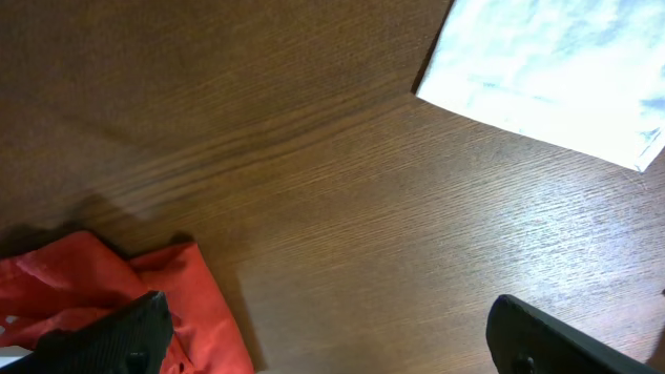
Give me the range from the camera to point (541, 163). Reply in plain English.
0.253 meters, roughly.
Give me the depth of point (618, 59). Reply in plain English.
Close to 0.226 meters.
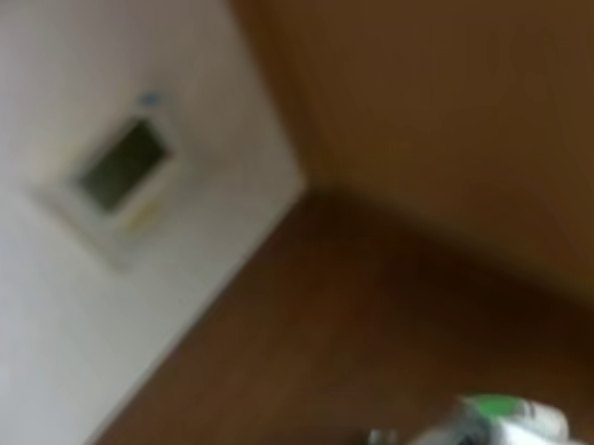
Give me the range from the camera to point (527, 226). Reply in plain English.
0.544 meters, roughly.
Give me the depth of point (544, 124). Reply in plain English.
Close to 0.433 meters.
